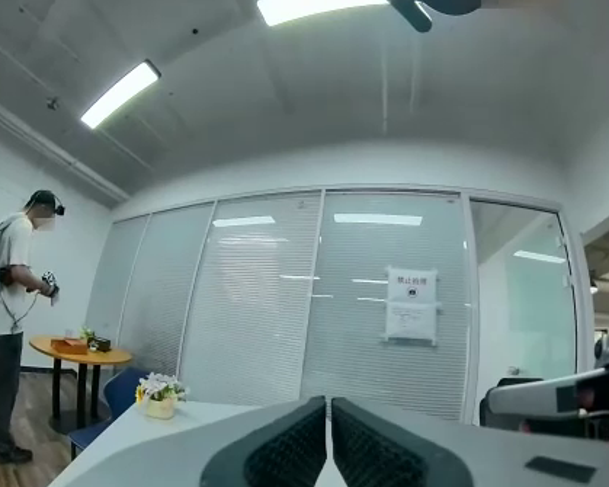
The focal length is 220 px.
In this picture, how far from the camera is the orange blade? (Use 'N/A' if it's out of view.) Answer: N/A
Please report the distance between the lens and the flower pot. (Use 'N/A' if it's out of view.) Answer: 0.77 metres
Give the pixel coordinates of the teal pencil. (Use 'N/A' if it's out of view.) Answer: N/A
